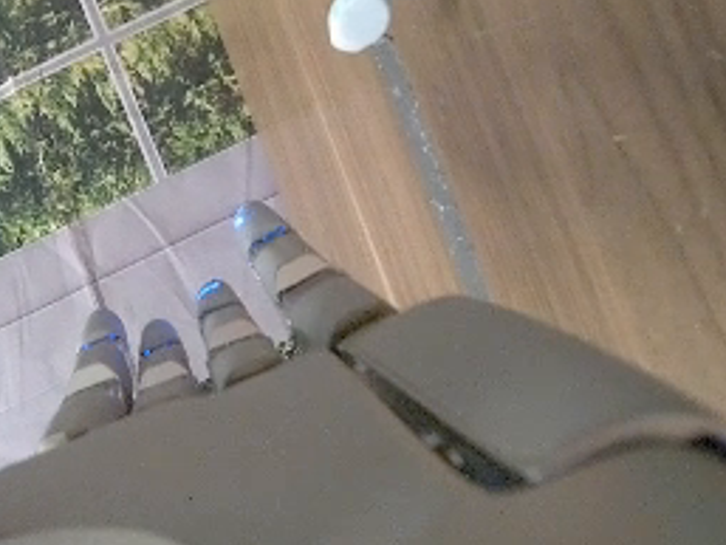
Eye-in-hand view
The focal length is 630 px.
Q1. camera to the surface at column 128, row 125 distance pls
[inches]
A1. Looks like 18.9 inches.

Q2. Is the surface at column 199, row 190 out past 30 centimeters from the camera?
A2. yes

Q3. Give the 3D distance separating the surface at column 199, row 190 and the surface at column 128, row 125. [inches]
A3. Estimated: 3.0 inches.

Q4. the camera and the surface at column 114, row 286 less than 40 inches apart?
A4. yes

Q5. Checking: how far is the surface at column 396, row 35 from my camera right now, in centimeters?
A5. Roughly 24.9 centimeters.

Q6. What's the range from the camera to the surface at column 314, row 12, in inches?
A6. That's 12.2 inches.

